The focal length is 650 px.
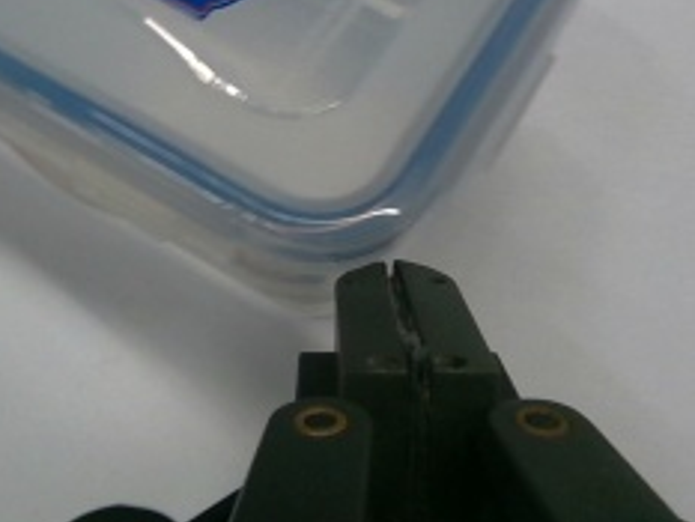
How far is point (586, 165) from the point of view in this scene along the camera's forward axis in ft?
0.526

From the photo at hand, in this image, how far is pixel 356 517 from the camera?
56 millimetres

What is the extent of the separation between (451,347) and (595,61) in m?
0.122

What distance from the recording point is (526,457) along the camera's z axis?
64 mm

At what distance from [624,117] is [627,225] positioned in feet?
0.099

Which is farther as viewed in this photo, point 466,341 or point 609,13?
point 609,13

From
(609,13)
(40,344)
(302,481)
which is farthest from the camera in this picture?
(609,13)

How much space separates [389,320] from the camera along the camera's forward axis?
8.9 cm

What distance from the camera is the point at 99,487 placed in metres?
0.128

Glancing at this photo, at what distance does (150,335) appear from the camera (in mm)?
140

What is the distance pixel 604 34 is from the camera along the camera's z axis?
0.176 metres

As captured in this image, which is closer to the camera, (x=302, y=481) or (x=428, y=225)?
(x=302, y=481)

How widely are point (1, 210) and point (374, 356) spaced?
0.111 metres

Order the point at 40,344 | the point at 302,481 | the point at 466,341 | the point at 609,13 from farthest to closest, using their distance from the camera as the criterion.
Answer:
1. the point at 609,13
2. the point at 40,344
3. the point at 466,341
4. the point at 302,481

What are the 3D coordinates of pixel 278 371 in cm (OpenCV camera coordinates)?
(-1.5, 2.4, 13.8)

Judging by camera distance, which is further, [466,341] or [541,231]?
[541,231]

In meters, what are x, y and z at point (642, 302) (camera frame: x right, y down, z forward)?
(0.067, 0.010, 0.147)

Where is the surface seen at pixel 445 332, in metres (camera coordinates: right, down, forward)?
(0.013, 0.009, 0.085)

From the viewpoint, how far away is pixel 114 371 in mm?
137

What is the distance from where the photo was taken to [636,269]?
15.0cm

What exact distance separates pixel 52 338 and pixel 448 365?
0.097 m

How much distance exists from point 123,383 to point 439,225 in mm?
79

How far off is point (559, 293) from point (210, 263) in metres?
0.079
